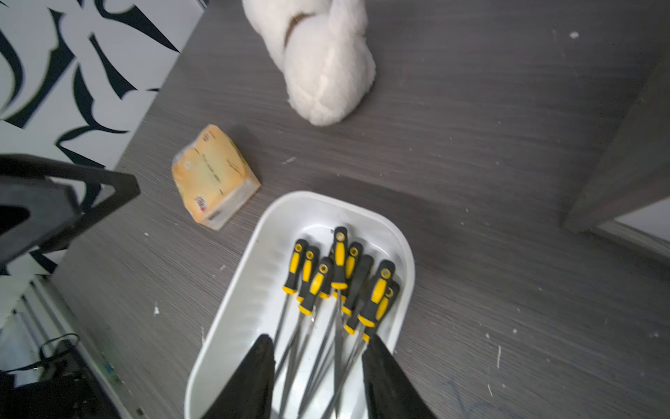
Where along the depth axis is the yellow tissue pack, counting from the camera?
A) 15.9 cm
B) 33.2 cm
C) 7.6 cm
B
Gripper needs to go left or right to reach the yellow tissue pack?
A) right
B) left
B
